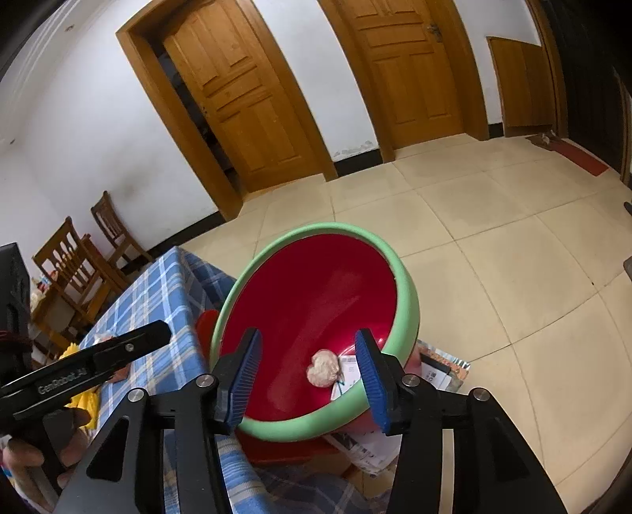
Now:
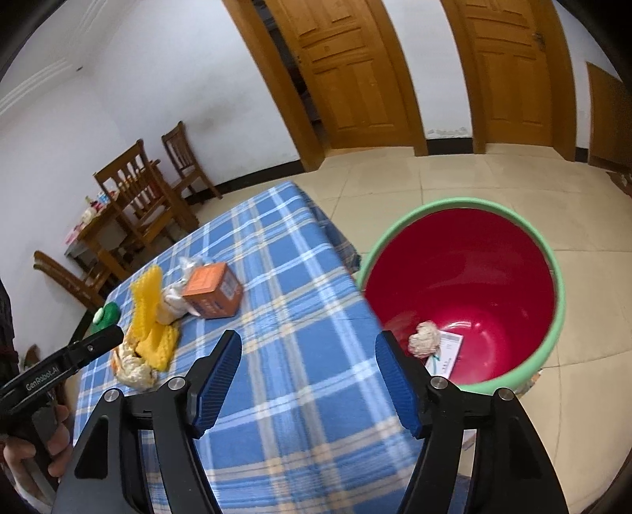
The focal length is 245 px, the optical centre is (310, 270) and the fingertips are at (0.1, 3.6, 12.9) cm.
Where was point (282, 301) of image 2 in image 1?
[151, 361]
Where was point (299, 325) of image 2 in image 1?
[157, 380]
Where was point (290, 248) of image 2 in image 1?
[161, 314]
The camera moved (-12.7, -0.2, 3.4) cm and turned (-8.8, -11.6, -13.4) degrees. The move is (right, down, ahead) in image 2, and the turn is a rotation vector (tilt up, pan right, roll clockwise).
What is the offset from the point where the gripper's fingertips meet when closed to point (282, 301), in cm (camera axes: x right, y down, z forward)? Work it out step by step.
Same point in image 1: (151, 361)
Lens distortion: too large to triangulate
Depth by eye ≈ 24.4 cm
Right of the camera = (x − centre x) × depth ÷ focal length = (282 − 310) × 24.4 ÷ 245 = -2.8 cm
Down from the camera = (y − centre y) × depth ÷ focal length = (301 − 270) × 24.4 ÷ 245 = 3.1 cm
Offset = (right, down, depth) − fingertips = (-2.8, 3.1, 24.4) − (0.1, 3.6, 12.9) = (-2.9, -0.5, 11.5) cm
Between the fingers? no
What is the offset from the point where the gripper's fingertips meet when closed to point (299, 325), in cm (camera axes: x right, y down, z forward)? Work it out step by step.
Same point in image 1: (157, 380)
Lens distortion: too large to triangulate
Depth by eye ≈ 21.5 cm
Right of the camera = (x − centre x) × depth ÷ focal length = (299 − 310) × 21.5 ÷ 245 = -1.0 cm
Down from the camera = (y − centre y) × depth ÷ focal length = (325 − 270) × 21.5 ÷ 245 = 4.8 cm
Offset = (right, down, depth) − fingertips = (-1.0, 4.8, 21.5) − (0.1, 3.6, 12.9) = (-1.1, 1.2, 8.6) cm
Between the fingers? no
